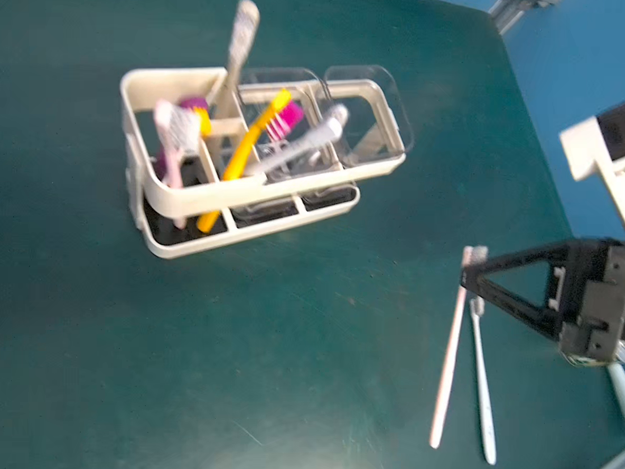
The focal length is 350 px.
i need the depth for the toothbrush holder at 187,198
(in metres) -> 0.225 metres
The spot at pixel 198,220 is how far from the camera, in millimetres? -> 311 millimetres
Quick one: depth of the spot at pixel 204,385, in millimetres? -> 284 millimetres
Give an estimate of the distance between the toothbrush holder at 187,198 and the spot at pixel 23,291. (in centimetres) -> 15.1 centimetres
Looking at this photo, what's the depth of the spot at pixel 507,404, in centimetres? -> 41.8 centimetres
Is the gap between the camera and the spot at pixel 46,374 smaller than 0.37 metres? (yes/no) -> yes
